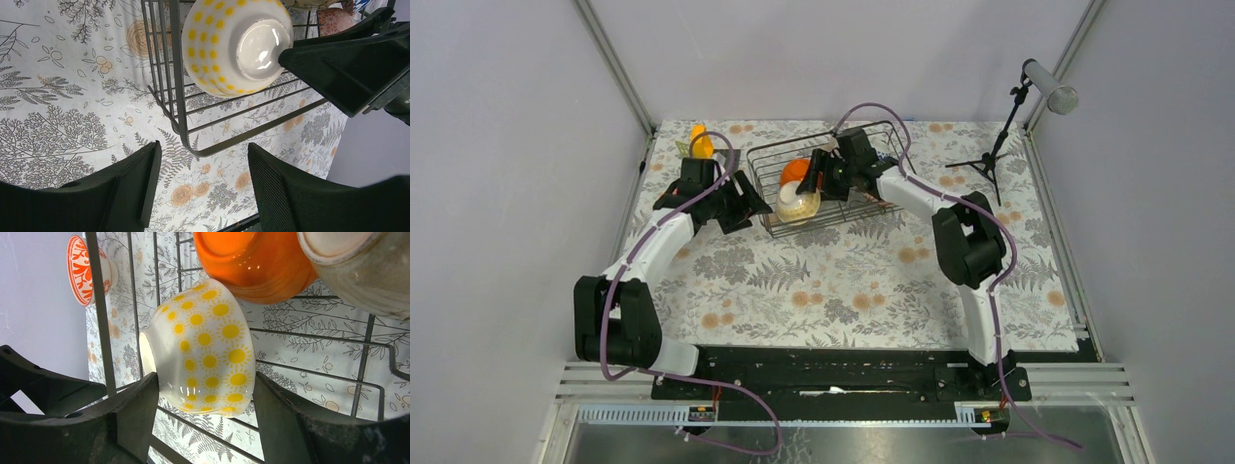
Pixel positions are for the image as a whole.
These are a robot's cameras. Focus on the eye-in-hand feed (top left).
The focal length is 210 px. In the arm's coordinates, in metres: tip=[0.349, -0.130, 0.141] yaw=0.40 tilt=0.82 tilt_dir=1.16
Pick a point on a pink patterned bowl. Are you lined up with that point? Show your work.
Pink patterned bowl: pixel (333, 19)
Spot straight below the gripper: (137, 105)
Gap right in the picture ≈ 0.265 m
Gap up in the picture ≈ 0.103 m
Picture right, in the arm's axes = (cos(yaw), sin(yaw)) = (cos(0.40), sin(0.40)) = (0.921, 0.389)
Picture up, in the arm's axes = (-sin(yaw), cos(yaw)) = (-0.389, 0.921)
Move = gap right × picture right + gap up × picture up = 0.265 × (0.921, 0.389) + 0.103 × (-0.389, 0.921) = (0.204, 0.198) m
New position = tip + move = (0.349, -0.130) + (0.204, 0.198) = (0.553, 0.068) m
Length of the move = √(0.204² + 0.198²) = 0.284 m
Lined up (within 0.02 m)? 0.284 ≥ 0.02, so no
